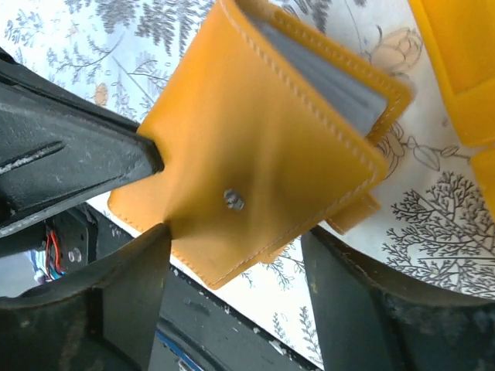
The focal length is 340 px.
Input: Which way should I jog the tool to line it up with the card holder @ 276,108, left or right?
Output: right
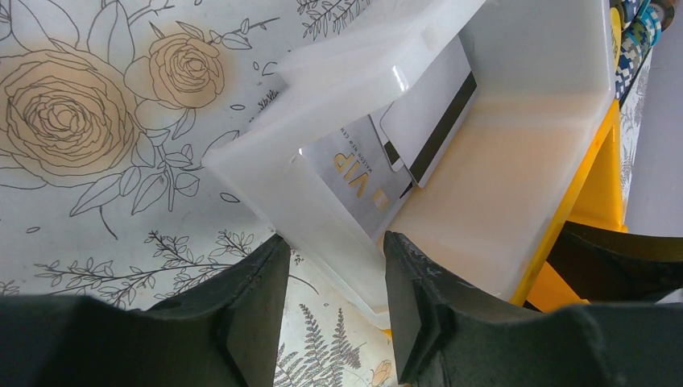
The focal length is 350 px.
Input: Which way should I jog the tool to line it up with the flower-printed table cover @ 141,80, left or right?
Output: left
